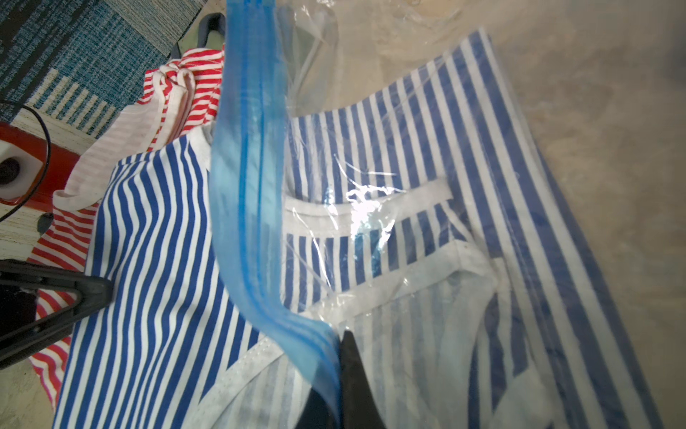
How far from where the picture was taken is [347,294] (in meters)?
0.133

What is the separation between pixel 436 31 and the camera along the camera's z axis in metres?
0.170

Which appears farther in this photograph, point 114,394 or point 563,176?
point 114,394

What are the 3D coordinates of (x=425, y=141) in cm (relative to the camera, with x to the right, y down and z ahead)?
(5.1, -3.9, 14.1)

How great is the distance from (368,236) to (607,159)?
112mm

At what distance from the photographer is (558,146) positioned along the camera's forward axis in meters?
0.116

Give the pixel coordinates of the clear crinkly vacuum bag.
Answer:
(322, 55)

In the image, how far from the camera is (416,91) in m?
0.156

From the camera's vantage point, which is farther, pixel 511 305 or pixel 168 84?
pixel 168 84

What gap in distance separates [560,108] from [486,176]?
48 millimetres

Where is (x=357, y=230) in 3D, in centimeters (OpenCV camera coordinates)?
(1.1, 1.0, 13.9)

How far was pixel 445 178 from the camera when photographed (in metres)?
0.131

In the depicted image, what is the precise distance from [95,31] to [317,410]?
659 millimetres

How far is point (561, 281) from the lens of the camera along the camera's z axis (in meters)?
0.103

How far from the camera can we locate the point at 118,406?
0.514 ft

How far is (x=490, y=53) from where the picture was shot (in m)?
0.145

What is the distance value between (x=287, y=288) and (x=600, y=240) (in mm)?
150

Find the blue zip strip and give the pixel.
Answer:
(256, 167)

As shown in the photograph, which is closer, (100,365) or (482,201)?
(482,201)
